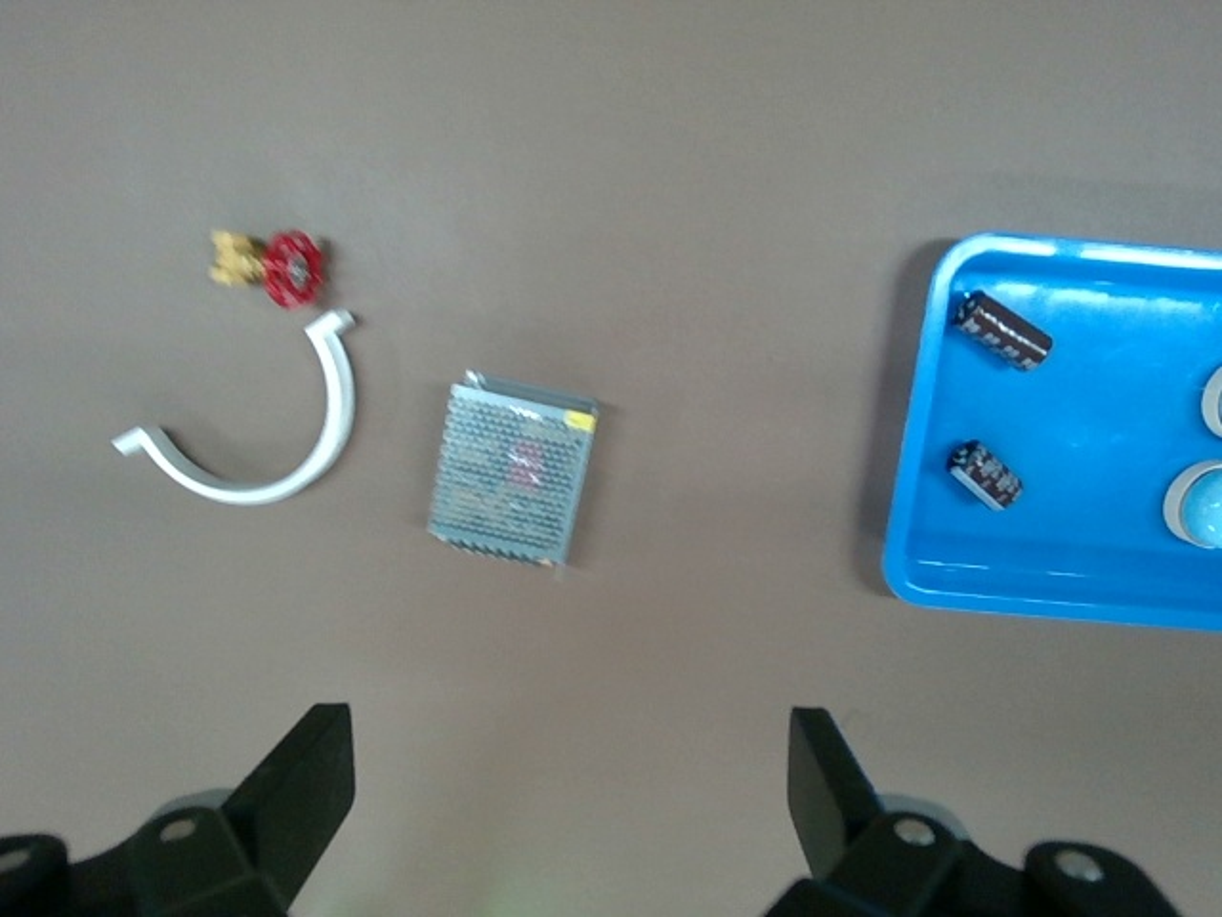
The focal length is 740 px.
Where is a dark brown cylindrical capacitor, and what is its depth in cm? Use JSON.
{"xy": [982, 316], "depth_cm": 49.2}
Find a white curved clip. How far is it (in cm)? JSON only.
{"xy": [325, 333], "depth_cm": 51.4}
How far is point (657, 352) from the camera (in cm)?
53.2
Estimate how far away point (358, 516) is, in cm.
56.7
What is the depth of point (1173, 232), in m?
0.506
